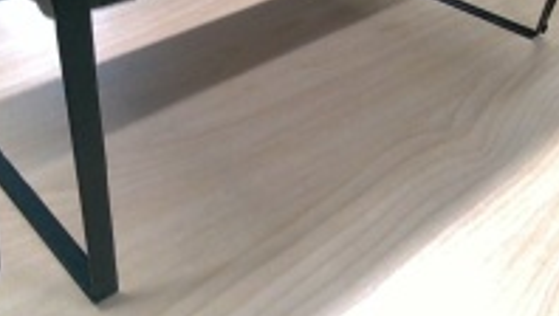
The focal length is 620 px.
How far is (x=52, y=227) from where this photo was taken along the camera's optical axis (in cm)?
37.0

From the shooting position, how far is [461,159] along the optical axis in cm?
47.6

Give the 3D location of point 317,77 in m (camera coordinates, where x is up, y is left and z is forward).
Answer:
(0.072, -0.032, 0.548)

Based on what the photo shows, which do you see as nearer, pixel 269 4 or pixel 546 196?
pixel 546 196

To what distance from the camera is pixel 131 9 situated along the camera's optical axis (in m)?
0.62

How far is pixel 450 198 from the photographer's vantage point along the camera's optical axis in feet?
1.44

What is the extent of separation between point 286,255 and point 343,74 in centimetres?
22.5

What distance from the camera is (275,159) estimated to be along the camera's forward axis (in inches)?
17.86

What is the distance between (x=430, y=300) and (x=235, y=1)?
40.3 cm

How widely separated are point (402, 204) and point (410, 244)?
3.7 centimetres

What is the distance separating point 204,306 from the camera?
34.6 centimetres

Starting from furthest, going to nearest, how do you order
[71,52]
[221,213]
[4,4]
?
1. [4,4]
2. [221,213]
3. [71,52]

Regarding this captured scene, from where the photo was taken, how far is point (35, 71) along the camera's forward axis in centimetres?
51.3

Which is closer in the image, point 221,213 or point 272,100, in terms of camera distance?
point 221,213

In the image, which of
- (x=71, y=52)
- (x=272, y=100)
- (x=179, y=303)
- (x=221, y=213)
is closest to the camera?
(x=71, y=52)

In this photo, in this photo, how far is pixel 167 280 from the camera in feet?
1.17

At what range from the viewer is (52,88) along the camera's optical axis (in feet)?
1.63

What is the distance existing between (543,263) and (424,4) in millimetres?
371

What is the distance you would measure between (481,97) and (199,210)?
0.28 m

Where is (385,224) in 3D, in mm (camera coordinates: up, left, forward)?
(-43, -68, 414)

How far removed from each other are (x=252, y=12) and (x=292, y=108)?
0.582ft

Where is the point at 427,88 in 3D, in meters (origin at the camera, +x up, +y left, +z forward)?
(0.061, -0.128, 0.551)

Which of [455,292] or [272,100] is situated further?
[272,100]
